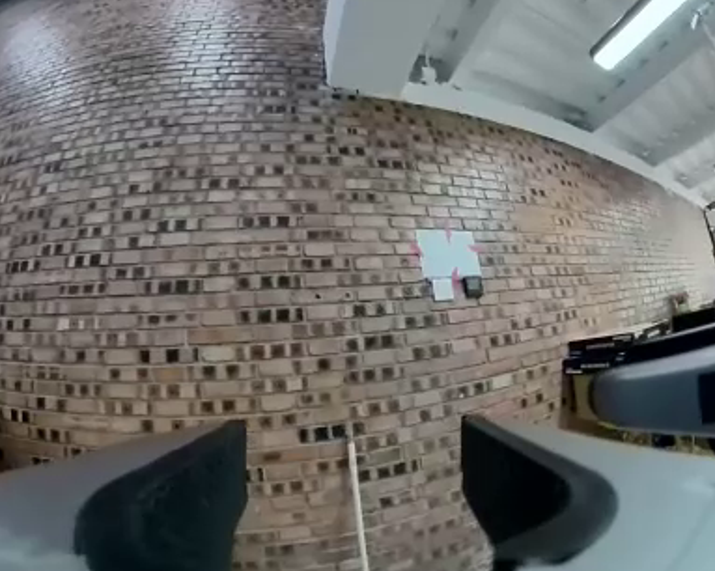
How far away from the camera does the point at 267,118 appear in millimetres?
1161

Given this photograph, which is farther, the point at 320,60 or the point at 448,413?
the point at 320,60

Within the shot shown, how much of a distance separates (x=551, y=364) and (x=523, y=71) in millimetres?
1964

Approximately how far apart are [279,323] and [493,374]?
2.943 feet

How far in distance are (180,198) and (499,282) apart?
4.661 ft

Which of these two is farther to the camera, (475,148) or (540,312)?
(475,148)

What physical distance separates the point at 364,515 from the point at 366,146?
1.54 metres

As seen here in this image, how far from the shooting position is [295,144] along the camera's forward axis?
1.16 metres

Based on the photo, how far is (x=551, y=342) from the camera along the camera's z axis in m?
1.22

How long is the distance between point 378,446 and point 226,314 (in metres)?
0.71

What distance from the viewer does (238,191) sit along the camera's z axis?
104.7 centimetres

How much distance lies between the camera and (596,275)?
1423 mm

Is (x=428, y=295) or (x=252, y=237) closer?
(x=252, y=237)

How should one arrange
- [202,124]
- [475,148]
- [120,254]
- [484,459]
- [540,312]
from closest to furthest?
[484,459], [120,254], [202,124], [540,312], [475,148]

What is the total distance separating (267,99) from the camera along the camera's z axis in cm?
118.8

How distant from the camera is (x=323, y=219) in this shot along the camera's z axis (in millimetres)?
1102

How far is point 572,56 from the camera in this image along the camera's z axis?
1.36 metres

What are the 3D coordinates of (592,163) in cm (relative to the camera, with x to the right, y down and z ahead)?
(184.9, -94.8, 173.8)

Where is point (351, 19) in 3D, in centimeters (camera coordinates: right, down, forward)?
(-1.8, -111.9, 91.7)

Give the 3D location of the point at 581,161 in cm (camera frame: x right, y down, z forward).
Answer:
(168.1, -92.0, 169.0)

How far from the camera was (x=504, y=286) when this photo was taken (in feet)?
4.03

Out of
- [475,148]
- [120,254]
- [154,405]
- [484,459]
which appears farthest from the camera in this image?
[475,148]

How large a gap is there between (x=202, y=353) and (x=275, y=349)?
0.833 feet
